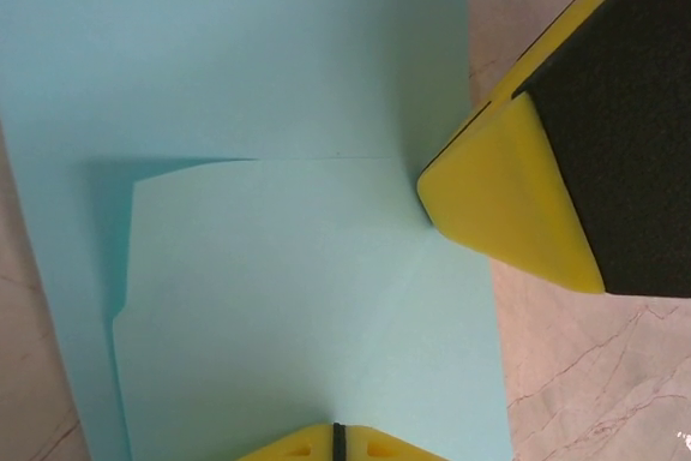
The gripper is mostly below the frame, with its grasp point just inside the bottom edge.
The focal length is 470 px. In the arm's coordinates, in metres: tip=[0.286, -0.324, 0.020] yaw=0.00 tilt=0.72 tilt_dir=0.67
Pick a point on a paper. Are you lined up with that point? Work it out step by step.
Paper: at (223, 70)
Spot straight below the gripper: (330, 447)
Offset right in the image ≈ -0.022 m
Offset up in the image ≈ 0.071 m
Image right, in the arm's axes = (cos(yaw), sin(yaw)) = (cos(0.00), sin(0.00)) = (1.000, 0.000)
Image up, in the arm's axes = (-sin(yaw), cos(yaw)) = (0.000, 1.000)
Move = offset right × image right + offset up × image up = -0.022 × (1.000, 0.000) + 0.071 × (0.000, 1.000) = (-0.022, 0.071) m
Target = tip + move = (0.286, -0.324) + (-0.022, 0.071) = (0.264, -0.253) m
Length of the move = √((-0.022)² + 0.071²) = 0.074 m
Lined up (within 0.02 m)? 0.074 ≥ 0.02, so no
